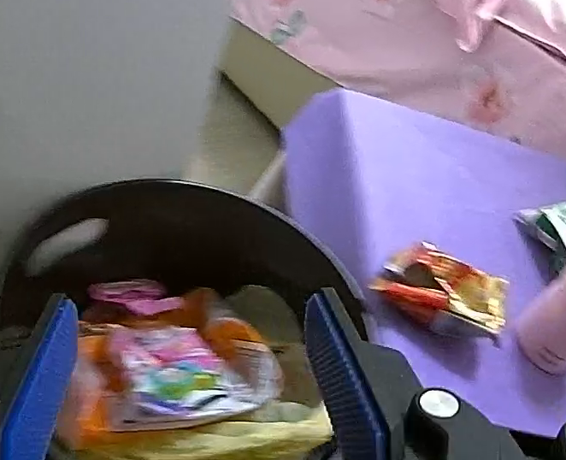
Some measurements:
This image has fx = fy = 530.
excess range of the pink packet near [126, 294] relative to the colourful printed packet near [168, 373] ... 2.8 in
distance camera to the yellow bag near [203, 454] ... 9.6 in
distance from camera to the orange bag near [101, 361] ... 11.0 in
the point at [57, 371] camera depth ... 3.8 in
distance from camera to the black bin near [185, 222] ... 13.9 in
